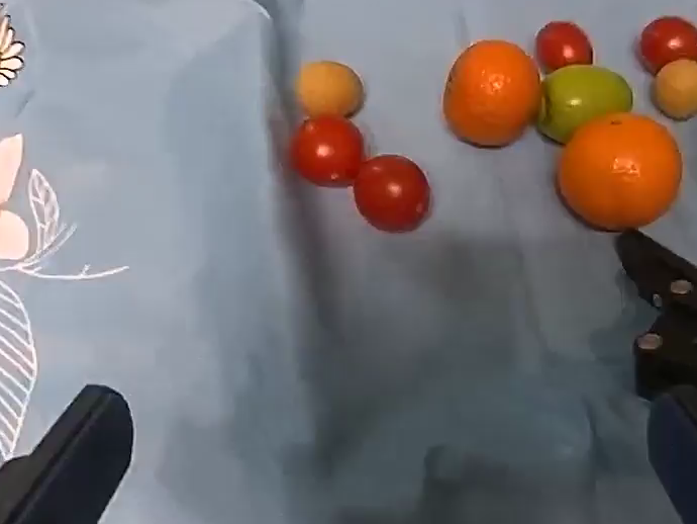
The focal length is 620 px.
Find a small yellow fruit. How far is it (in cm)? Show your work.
Pixel: (325, 85)
Opposite edges: (295, 90), (363, 87)
Apparent span = sqrt((363 - 295)**2 + (90 - 87)**2) = 68 px
Real span ~ 2.7 cm
Depth = focal length * real span / apparent span = 620 * 2.7 / 68 = 24.6 cm
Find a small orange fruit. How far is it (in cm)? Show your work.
Pixel: (623, 163)
Opposite edges: (619, 113), (619, 230)
Apparent span = 230 - 113 = 117 px
Real span ~ 3.9 cm
Depth = focal length * real span / apparent span = 620 * 3.9 / 117 = 20.7 cm
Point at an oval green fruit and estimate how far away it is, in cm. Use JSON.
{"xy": [578, 94], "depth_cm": 22.4}
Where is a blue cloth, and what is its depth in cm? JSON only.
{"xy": [393, 483], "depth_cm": 15.3}
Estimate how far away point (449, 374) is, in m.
0.194
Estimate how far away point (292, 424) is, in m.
0.182
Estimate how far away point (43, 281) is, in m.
0.218
